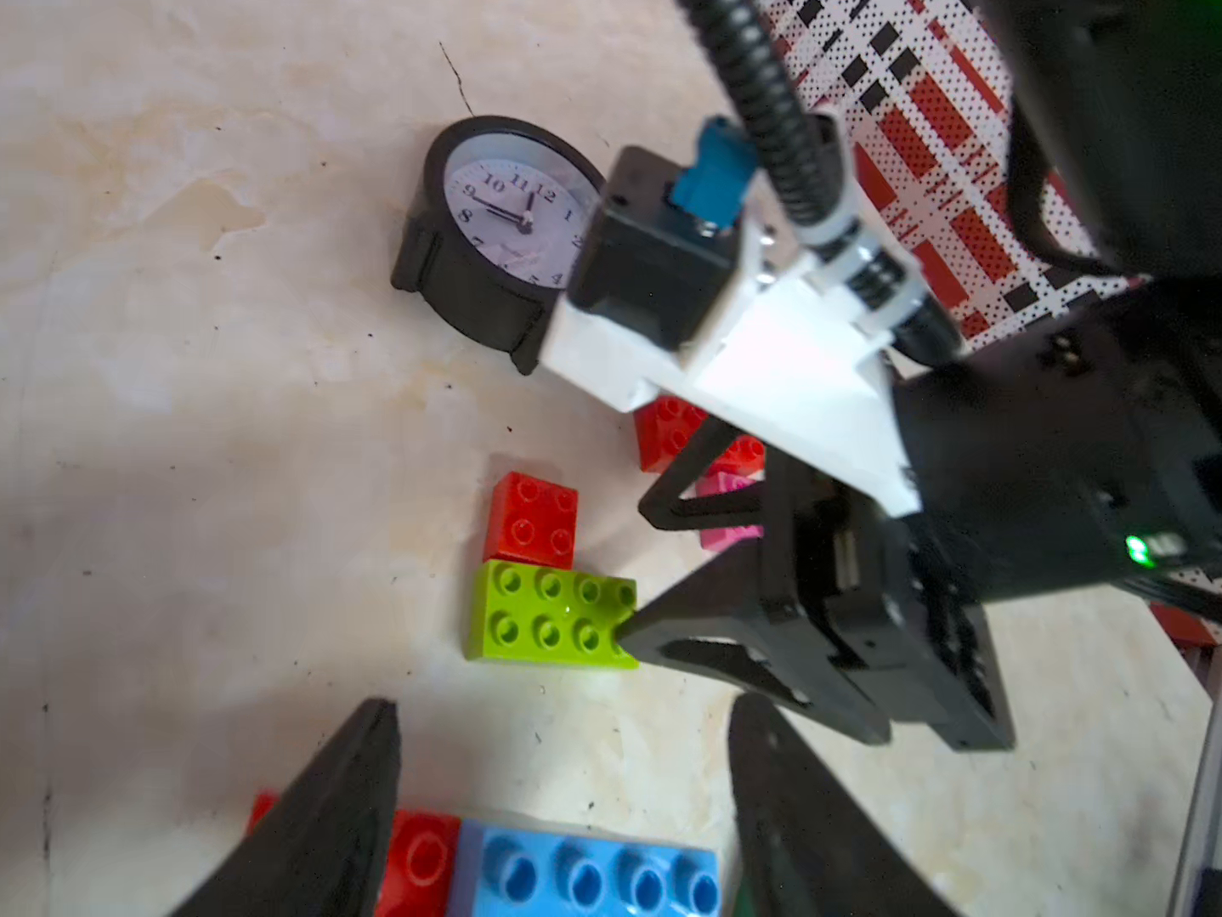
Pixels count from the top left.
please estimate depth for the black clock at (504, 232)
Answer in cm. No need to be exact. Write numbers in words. twenty-seven centimetres
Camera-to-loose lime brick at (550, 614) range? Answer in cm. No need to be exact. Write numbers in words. twenty-one centimetres
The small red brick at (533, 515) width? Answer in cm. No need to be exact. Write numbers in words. four centimetres
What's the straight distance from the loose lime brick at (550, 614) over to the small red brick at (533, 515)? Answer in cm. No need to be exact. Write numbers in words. four centimetres
